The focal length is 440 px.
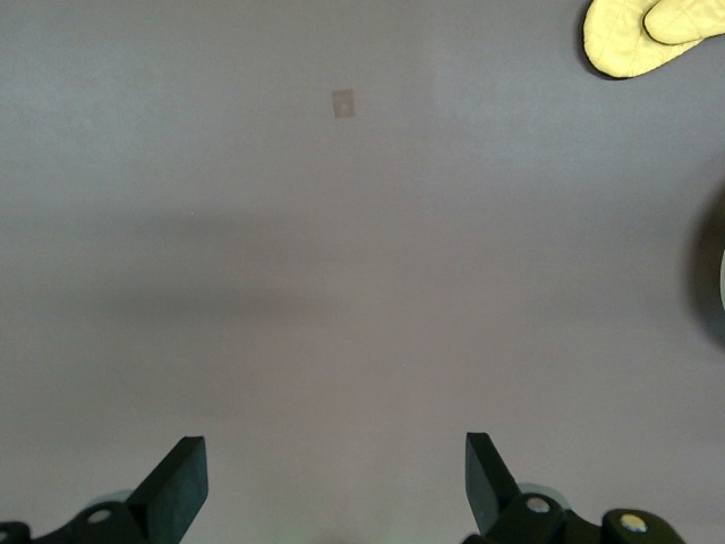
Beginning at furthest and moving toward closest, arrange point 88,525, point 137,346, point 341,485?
1. point 341,485
2. point 137,346
3. point 88,525

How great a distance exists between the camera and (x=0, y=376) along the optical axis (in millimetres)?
580

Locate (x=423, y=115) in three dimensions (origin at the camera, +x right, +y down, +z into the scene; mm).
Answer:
(64, -183, 494)

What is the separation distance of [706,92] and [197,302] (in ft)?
2.105

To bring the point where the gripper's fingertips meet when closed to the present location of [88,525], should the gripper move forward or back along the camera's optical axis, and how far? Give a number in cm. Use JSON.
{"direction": "back", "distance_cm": 6.4}

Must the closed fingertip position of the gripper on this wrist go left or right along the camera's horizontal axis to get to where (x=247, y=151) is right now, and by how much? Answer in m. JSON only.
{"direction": "left", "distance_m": 0.126}

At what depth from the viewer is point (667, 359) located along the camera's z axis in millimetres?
572

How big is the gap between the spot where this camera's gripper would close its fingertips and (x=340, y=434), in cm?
46.5

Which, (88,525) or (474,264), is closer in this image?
(88,525)

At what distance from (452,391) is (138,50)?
553 mm

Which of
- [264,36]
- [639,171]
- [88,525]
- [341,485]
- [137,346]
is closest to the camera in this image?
[88,525]

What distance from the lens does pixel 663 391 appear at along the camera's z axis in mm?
584

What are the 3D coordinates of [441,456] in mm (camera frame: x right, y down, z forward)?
(105, 251, 612)

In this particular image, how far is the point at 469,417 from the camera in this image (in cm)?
59.6

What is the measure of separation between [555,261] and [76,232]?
58.7 cm

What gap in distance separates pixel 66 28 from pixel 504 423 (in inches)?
27.84

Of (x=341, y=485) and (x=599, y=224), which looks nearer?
(x=599, y=224)

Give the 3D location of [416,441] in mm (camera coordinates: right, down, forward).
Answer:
(69, 227, 606)

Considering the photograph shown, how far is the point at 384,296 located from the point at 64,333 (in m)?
0.418

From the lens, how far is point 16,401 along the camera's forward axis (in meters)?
0.590

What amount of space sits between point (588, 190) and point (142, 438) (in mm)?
666

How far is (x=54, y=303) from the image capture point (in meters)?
0.554

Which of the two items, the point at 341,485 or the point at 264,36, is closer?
the point at 264,36

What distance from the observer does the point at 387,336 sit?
1.849ft

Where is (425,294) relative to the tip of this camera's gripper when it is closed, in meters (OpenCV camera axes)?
(0.084, -0.041, 0.385)

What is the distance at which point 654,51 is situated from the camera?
464mm

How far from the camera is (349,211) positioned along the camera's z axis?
20.54 inches
